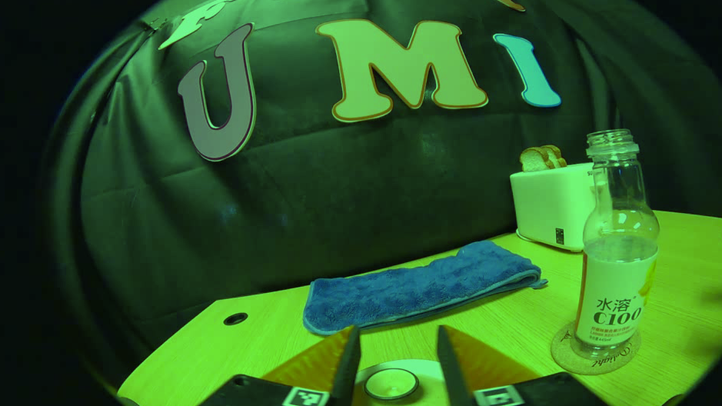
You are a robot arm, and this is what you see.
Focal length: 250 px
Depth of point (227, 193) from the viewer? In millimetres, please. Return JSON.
{"estimate_mm": 471}

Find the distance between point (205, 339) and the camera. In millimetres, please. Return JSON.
{"estimate_mm": 291}

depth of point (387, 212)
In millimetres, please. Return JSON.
{"estimate_mm": 482}

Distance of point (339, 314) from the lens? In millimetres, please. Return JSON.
{"estimate_mm": 271}

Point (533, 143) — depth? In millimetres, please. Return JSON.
{"estimate_mm": 469}

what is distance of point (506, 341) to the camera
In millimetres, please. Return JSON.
{"estimate_mm": 166}

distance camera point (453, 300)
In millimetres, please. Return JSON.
{"estimate_mm": 244}

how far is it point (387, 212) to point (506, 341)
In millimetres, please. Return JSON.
{"estimate_mm": 350}

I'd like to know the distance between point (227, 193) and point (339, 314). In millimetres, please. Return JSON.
{"estimate_mm": 371}

